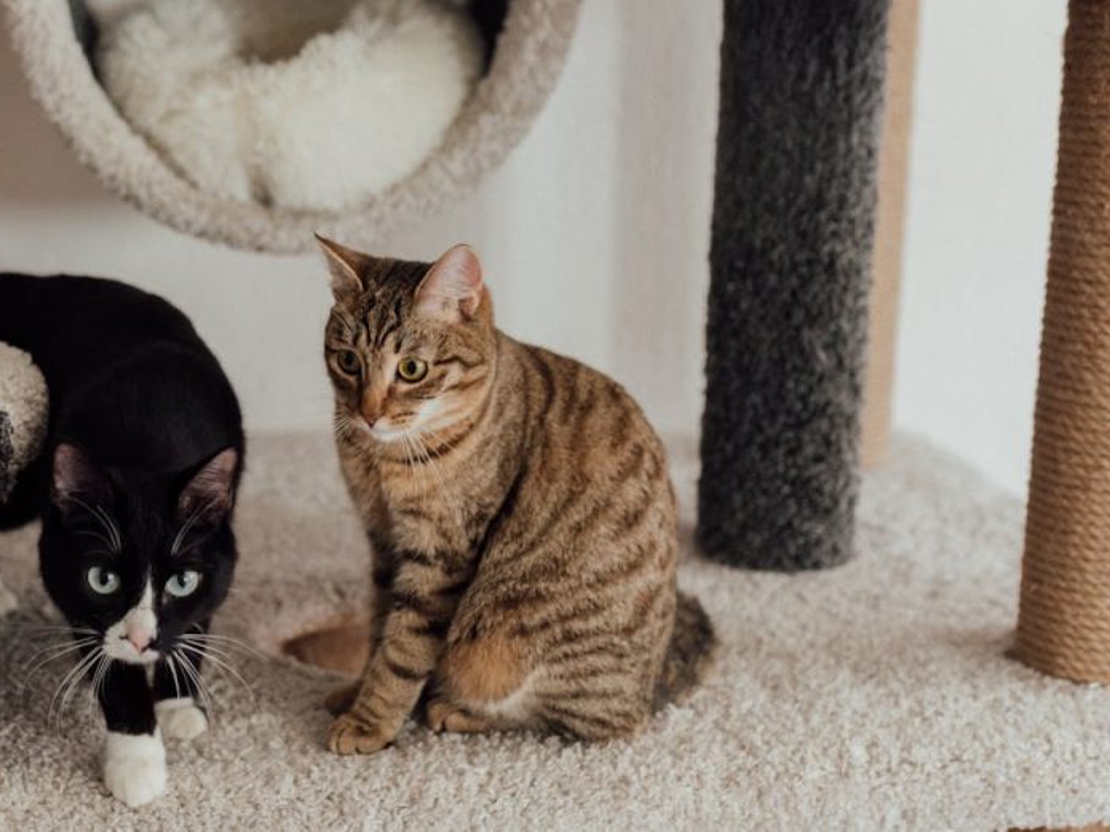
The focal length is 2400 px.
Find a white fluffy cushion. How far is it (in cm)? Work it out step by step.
Location: (293, 91)
Edge pixels: (106, 88), (473, 85)
Size in pixels = √((473 − 106)² + (88 − 85)²) = 367 px
Actual size ≈ 24.8 cm
Depth = focal length × actual size ÷ size in pixels = 2400 × 24.8 ÷ 367 = 162.2 cm
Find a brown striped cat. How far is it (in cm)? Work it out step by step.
Location: (499, 518)
Edge pixels: (385, 259), (591, 740)
Size in pixels = √((591 − 385)² + (740 − 259)²) = 523 px
Actual size ≈ 30.8 cm
Depth = focal length × actual size ÷ size in pixels = 2400 × 30.8 ÷ 523 = 141.3 cm
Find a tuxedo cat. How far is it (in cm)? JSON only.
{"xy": [90, 473], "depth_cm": 133.2}
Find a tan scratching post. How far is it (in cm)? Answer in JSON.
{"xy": [890, 211], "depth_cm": 177.3}
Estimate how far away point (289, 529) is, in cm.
174.0
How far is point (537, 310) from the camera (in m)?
1.974
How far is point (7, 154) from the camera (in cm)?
187.8
